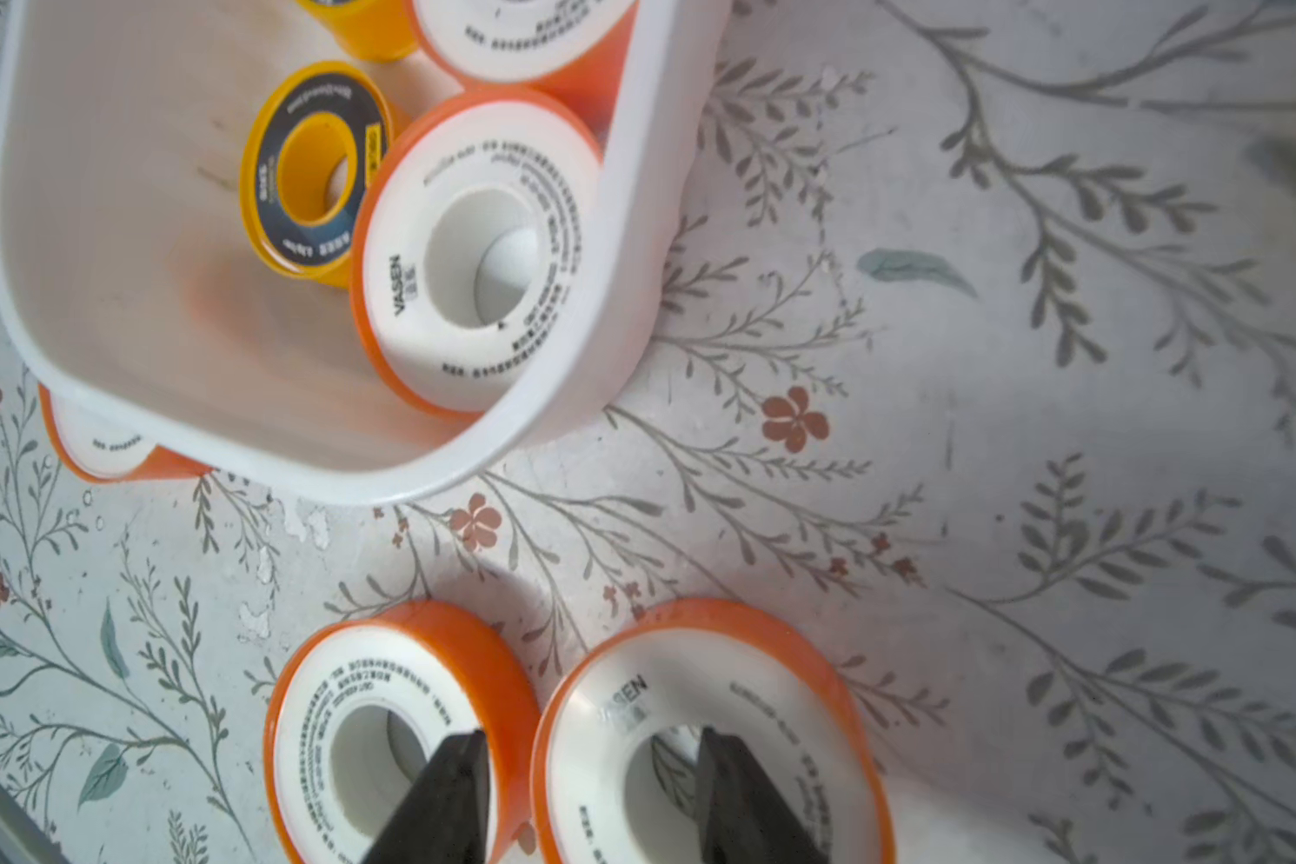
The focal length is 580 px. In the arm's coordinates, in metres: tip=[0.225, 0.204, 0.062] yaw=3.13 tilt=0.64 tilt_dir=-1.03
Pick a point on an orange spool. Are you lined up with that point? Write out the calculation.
Orange spool: pixel (618, 714)
Going straight down, the gripper lands at: (639, 713)
Error right in the image: about -0.004 m
Error up in the image: about -0.001 m
Image right, in the arm's axes = (cos(yaw), sin(yaw)) = (cos(3.13), sin(3.13)) = (-1.000, 0.012)
Image up, in the arm's axes = (-sin(yaw), cos(yaw)) = (-0.012, -1.000)
Move = error right * image right + error up * image up = -0.004 * (-1.000, 0.012) + (-0.001) * (-0.012, -1.000) = (0.004, 0.001) m
Target = tip + move = (0.225, 0.204) + (0.004, 0.001) = (0.229, 0.205) m
Distance to move = sqrt(0.004^2 + 0.001^2) = 0.004 m
Lined up (within 0.02 m)? 0.004 < 0.02, so yes
